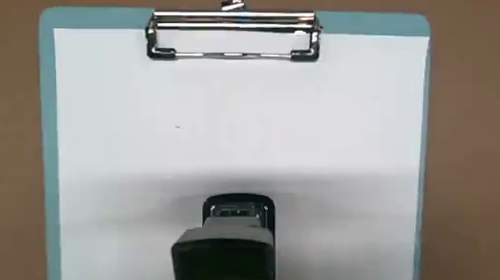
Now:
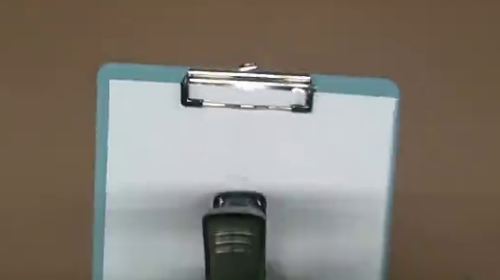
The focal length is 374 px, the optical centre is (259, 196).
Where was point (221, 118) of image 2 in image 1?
[200, 75]
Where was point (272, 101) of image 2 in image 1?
[265, 47]
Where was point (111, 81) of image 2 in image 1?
[56, 30]
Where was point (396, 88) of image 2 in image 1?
[427, 23]
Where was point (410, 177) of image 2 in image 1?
[450, 142]
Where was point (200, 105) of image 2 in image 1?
[172, 57]
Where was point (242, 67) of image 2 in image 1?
[225, 5]
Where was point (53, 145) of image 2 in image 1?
out of view
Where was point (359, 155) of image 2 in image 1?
[383, 115]
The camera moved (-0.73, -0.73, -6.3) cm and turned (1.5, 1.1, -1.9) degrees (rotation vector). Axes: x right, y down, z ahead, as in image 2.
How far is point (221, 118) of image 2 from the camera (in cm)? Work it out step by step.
In image 1: (200, 75)
Lens distortion: small
With the camera's turn undone = (200, 75) rotated by (-1.5, -1.1, 1.9) degrees = (197, 83)
Disparity in y = 83 - 118 = -35 px
Pixels from centre = 83 - 196 = -113 px
Depth = (focal length * move down - pixels from centre * move ahead) / disparity = (374 * (-0.73) - (-113) * (-6.3)) / (-35) = (-273.02 - 711.9) / (-35) = -984.92 / (-35) = 28.1 cm
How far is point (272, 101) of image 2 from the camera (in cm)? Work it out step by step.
In image 1: (265, 47)
Lens distortion: small
With the camera's turn undone = (265, 47) rotated by (-1.5, -1.1, 1.9) degrees = (263, 58)
Disparity in y = 58 - 101 = -43 px
Pixels from centre = 58 - 196 = -138 px
Depth = (focal length * move down - pixels from centre * move ahead) / disparity = (374 * (-0.73) - (-138) * (-6.3)) / (-43) = (-273.02 - 869.4) / (-43) = -1142.42 / (-43) = 26.6 cm
